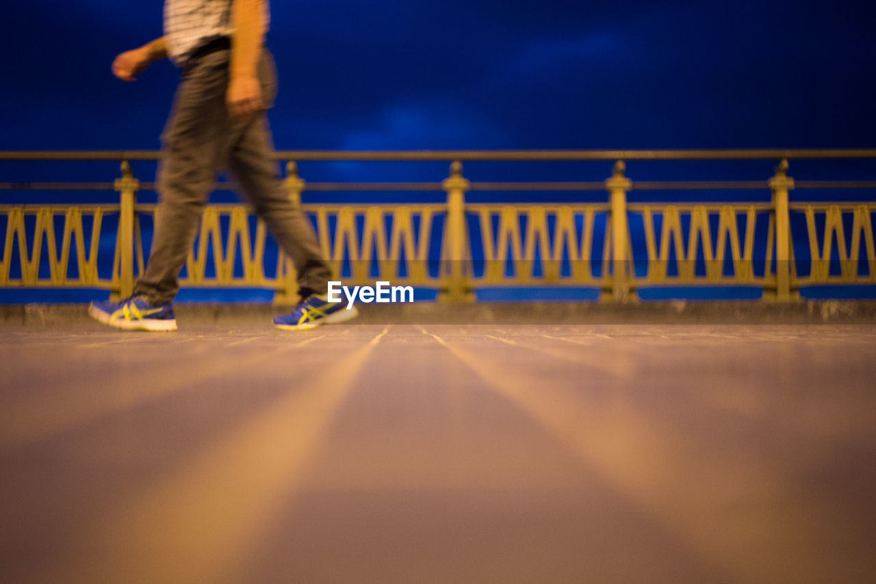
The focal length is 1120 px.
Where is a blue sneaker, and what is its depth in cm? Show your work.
Location: (134, 315)
Opposite edges: (88, 309), (175, 318)
Span in pixels = sqrt((175 - 88)**2 + (318 - 309)**2) = 87 px
Real span ~ 31.1 cm
Depth = focal length * real span / span in pixels = 1120 * 31.1 / 87 = 400.4 cm
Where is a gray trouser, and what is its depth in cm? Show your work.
Location: (199, 169)
Opposite edges: (209, 53), (302, 296)
Span in pixels = sqrt((302 - 209)**2 + (296 - 53)**2) = 260 px
Real span ~ 91.3 cm
Depth = focal length * real span / span in pixels = 1120 * 91.3 / 260 = 393.3 cm
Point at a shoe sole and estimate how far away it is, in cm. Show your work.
Location: (132, 322)
Opposite edges: (88, 313), (175, 328)
Span in pixels = sqrt((175 - 88)**2 + (328 - 313)**2) = 88 px
Real span ~ 31.5 cm
Depth = focal length * real span / span in pixels = 1120 * 31.5 / 88 = 400.9 cm
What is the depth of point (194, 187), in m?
3.923
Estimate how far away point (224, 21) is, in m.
3.850
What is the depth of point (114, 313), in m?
3.971
